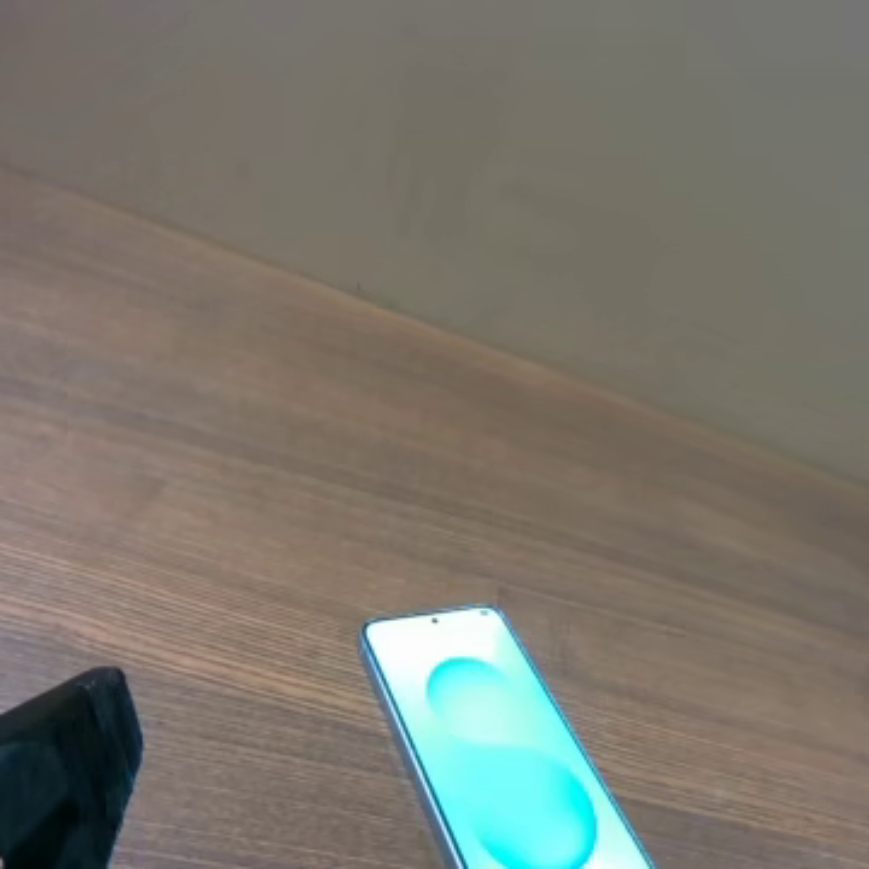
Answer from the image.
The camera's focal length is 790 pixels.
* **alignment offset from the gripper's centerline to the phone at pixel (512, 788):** left: 0.006 m; down: 0.168 m
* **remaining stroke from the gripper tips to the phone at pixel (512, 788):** 0.129 m
